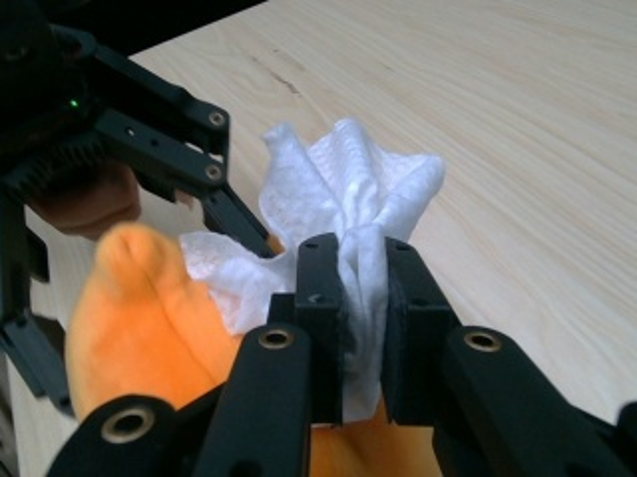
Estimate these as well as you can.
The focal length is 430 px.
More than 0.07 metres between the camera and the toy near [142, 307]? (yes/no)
Yes.

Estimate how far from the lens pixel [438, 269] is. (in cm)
It's about 24.1 centimetres away.

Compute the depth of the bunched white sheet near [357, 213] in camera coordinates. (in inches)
Roughly 4.3 inches.

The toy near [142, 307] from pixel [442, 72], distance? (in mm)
Roughly 333 millimetres.

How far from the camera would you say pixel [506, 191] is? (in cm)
It's roughly 27.2 centimetres from the lens.

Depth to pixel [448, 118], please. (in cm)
Close to 32.8 centimetres.

